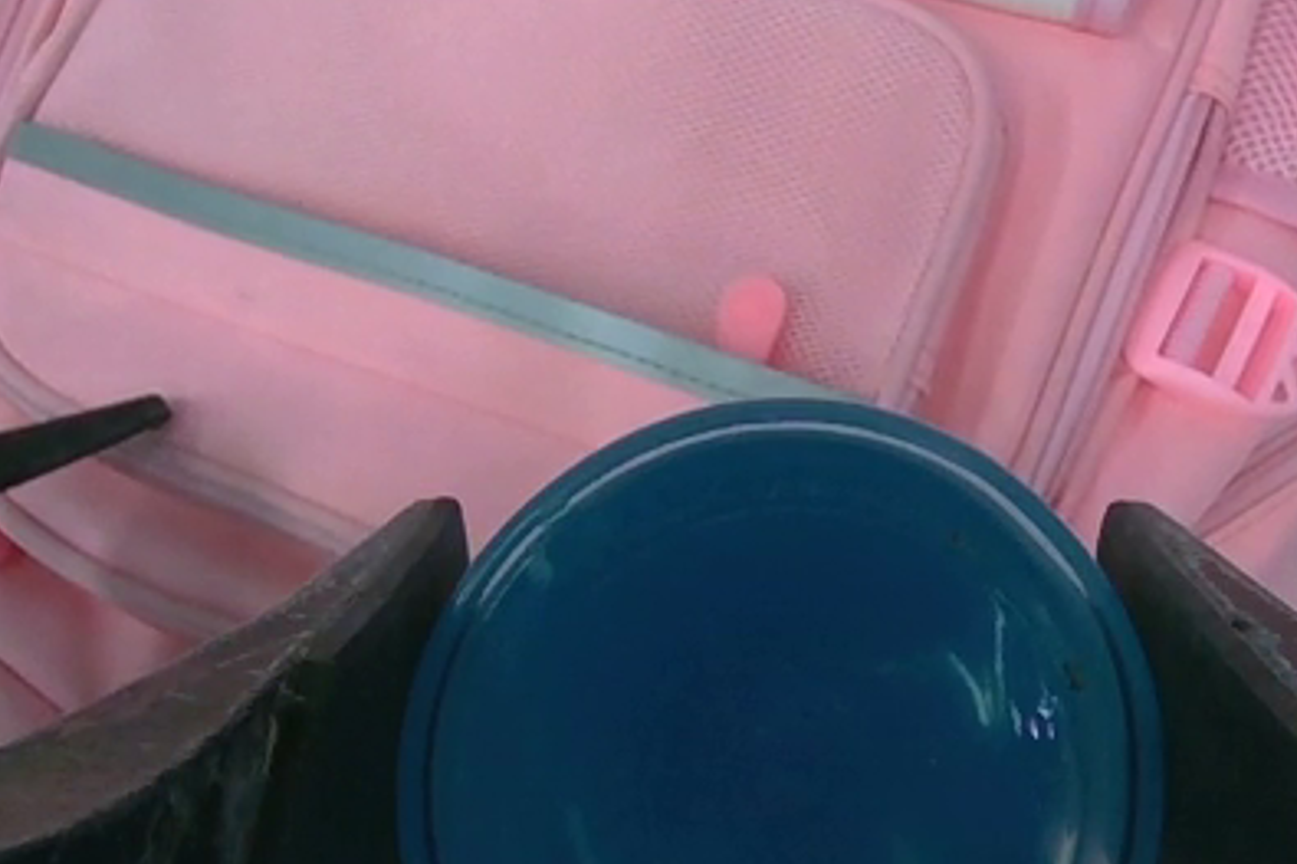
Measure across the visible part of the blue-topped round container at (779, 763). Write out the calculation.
True size ≈ 6.0 cm
Edges: (405, 753), (1160, 753)
Apparent size = 1160 - 405 = 755 px
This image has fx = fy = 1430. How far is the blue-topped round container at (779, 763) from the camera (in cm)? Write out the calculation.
Depth = focal length · true size / apparent size = 1430 · 6.0 / 755 = 11.4 cm
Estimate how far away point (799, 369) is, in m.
0.278
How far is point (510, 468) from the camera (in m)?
0.273
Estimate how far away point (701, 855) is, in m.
0.114
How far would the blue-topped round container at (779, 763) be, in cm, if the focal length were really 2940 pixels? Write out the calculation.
Depth = focal length · true size / apparent size = 2940 · 6.0 / 755 = 23.4 cm
